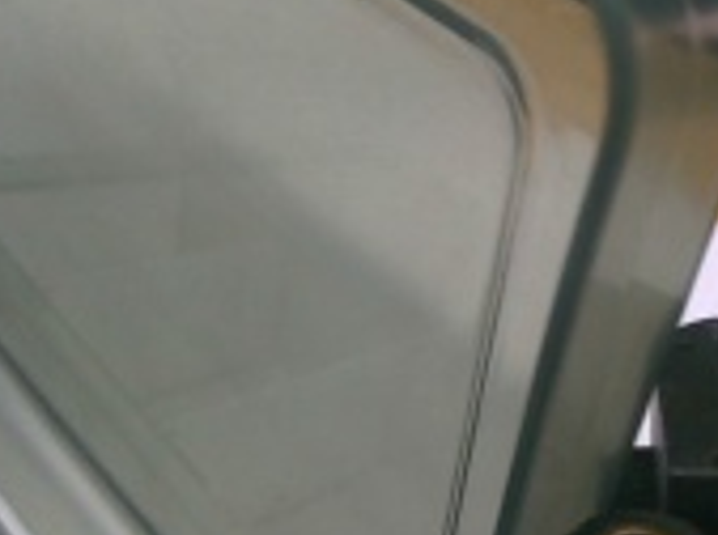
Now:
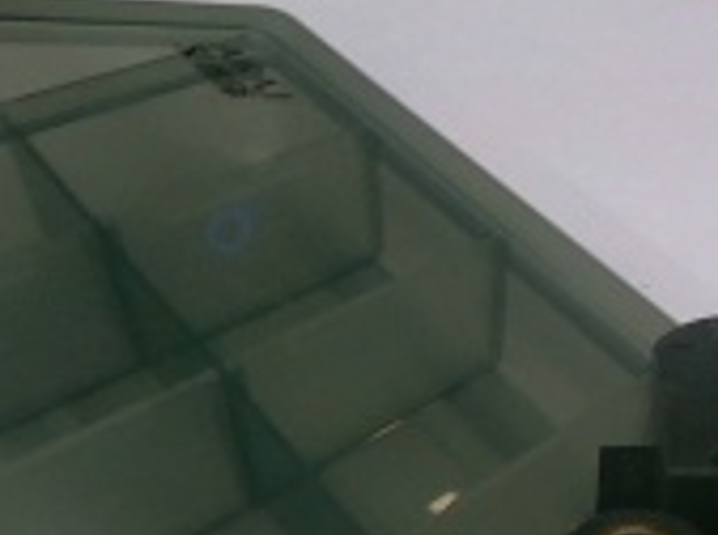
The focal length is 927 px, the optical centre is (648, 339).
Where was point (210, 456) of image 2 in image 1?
out of view
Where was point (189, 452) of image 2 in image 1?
out of view
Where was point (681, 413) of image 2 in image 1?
on the gripper
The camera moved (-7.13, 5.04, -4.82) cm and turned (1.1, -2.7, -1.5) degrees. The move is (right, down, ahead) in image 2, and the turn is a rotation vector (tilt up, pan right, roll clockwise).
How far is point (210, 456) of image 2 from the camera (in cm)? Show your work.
In image 1: out of view, so can't triangulate
Depth by eye ≈ 17.2 cm
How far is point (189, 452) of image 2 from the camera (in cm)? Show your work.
In image 1: out of view, so can't triangulate
Depth by eye ≈ 16.8 cm
